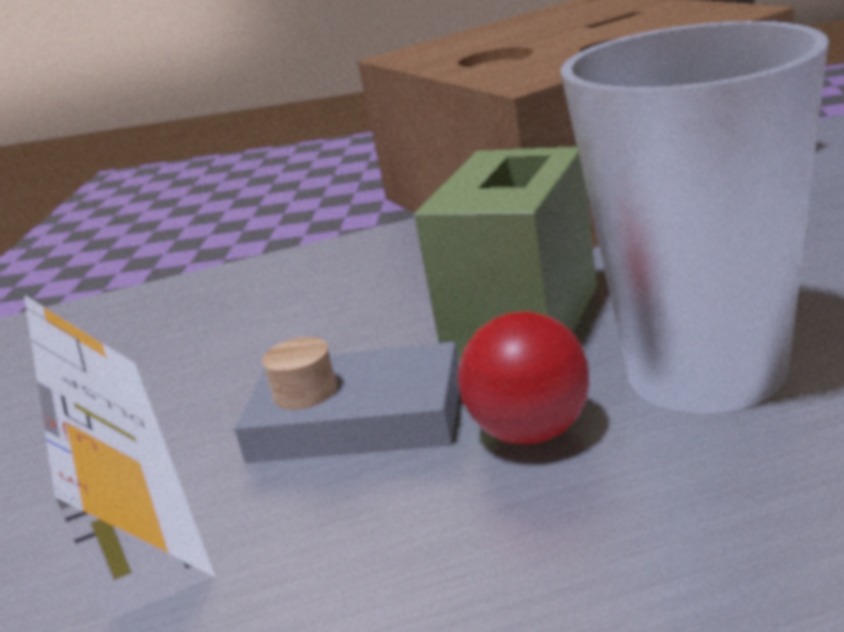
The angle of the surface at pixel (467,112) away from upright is 0°.
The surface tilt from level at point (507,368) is 51°.
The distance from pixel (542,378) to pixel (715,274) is 56 mm.
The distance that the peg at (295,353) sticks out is 15 mm.
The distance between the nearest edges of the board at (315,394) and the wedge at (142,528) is 21 mm.
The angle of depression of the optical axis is 26°.
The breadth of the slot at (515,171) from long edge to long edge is 18 mm.
